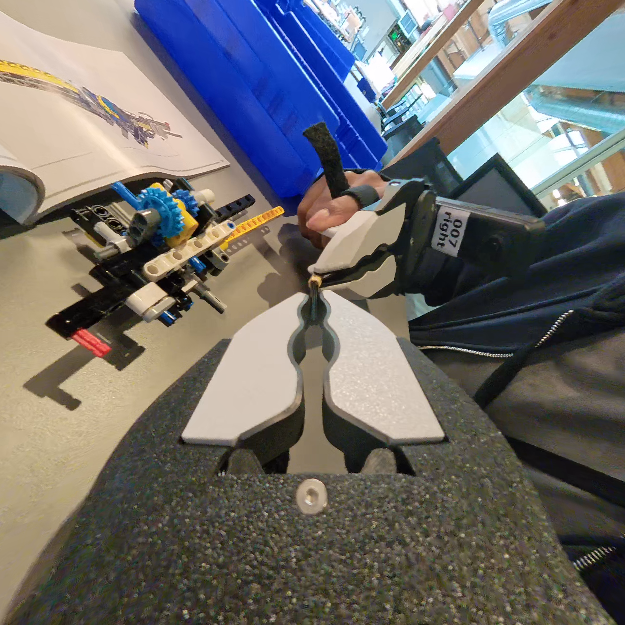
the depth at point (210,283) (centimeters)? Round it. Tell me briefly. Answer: Somewhere near 19 cm.
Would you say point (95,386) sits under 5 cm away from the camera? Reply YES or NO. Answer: NO
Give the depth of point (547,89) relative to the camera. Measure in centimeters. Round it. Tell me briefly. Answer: Looks like 413 cm.
